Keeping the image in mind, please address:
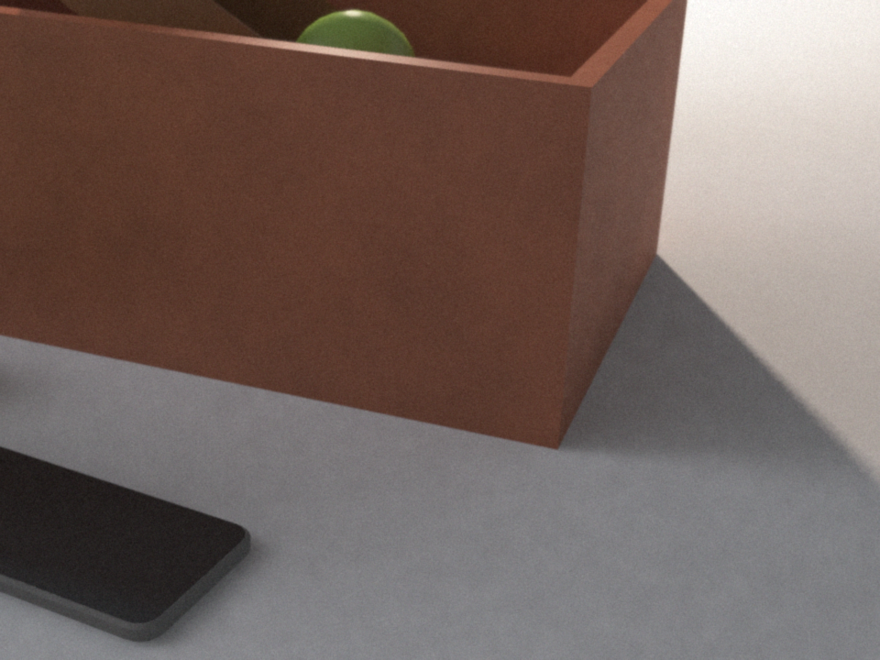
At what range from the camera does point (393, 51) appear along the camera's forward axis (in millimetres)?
663

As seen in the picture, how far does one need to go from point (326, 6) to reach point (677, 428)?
1.118 ft

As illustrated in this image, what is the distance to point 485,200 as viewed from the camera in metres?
0.554

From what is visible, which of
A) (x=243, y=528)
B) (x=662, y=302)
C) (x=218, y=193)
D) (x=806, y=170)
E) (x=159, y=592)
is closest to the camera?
(x=159, y=592)

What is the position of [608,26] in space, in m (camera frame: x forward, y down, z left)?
(0.757, -0.178, -0.099)

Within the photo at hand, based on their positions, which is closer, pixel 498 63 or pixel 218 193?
pixel 218 193

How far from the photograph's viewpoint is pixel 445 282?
57.7 cm

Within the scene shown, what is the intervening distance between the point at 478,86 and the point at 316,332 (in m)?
0.147

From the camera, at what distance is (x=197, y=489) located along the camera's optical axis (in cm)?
55.1

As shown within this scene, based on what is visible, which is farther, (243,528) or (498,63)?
(498,63)

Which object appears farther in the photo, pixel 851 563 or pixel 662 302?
pixel 662 302

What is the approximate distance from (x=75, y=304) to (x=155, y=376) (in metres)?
0.056

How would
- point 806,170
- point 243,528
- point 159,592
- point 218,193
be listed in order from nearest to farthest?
point 159,592, point 243,528, point 218,193, point 806,170

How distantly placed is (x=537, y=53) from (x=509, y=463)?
30.1 centimetres

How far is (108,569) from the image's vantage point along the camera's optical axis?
1.590 ft

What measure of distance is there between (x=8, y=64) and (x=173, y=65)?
0.088 m

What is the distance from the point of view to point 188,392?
0.627 m

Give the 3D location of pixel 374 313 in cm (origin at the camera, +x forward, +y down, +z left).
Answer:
(59.5, -0.8, 3.0)

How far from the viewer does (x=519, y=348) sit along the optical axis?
0.578 metres

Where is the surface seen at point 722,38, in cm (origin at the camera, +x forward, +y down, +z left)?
(137.6, -31.1, -30.2)

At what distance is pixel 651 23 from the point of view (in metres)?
0.634

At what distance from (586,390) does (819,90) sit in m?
0.673

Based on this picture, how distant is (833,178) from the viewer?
3.172 ft
